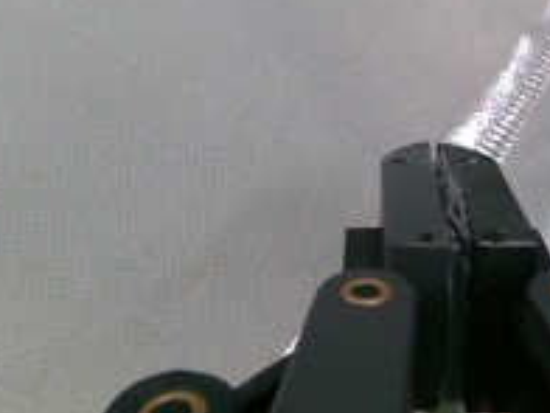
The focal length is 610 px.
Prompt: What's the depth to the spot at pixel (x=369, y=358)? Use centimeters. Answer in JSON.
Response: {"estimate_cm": 6.2}

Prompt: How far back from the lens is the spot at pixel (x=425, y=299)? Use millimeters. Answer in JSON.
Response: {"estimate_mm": 78}

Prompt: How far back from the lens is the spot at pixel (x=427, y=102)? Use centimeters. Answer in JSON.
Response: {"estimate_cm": 13.2}

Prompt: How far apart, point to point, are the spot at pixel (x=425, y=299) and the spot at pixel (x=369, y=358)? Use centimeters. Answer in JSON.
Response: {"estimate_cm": 1.9}

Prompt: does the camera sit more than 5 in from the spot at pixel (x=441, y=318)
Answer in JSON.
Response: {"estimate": false}

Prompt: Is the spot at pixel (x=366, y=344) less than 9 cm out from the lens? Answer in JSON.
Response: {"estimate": true}

